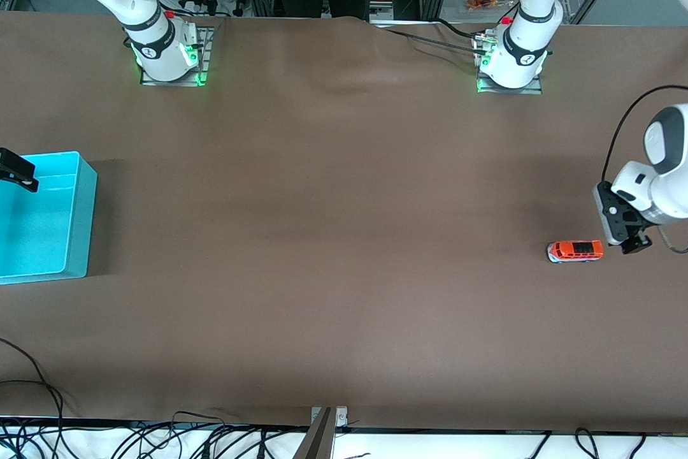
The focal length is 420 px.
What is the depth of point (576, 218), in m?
1.11
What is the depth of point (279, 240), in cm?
109.8
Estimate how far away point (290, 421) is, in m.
0.96
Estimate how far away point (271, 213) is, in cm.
111.9
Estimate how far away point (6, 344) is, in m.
1.01
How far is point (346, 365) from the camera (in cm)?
99.6
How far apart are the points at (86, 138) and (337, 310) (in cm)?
87.0
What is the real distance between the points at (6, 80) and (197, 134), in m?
0.63
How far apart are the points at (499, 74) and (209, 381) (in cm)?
115.8
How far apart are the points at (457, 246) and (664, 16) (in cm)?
233.1
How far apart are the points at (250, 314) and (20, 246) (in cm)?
63.6
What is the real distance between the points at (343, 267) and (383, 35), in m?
0.73
